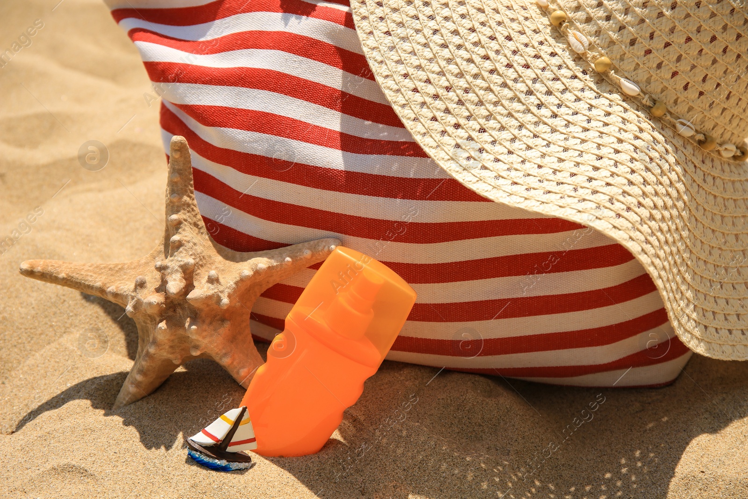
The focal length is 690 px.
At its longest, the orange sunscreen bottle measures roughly 0.154m.
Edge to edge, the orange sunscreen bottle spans 0.065m.
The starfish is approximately 0.239m in width.
